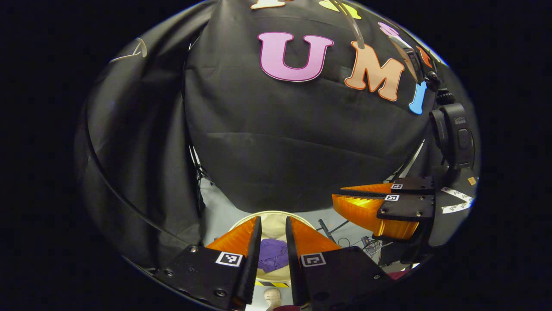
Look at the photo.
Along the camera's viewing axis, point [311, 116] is forty-seven centimetres out.
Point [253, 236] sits ten centimetres from the camera.
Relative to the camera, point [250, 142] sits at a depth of fifty-two centimetres.
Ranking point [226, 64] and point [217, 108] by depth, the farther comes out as point [217, 108].
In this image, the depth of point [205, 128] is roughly fifty-one centimetres.
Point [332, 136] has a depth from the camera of fifty-two centimetres.
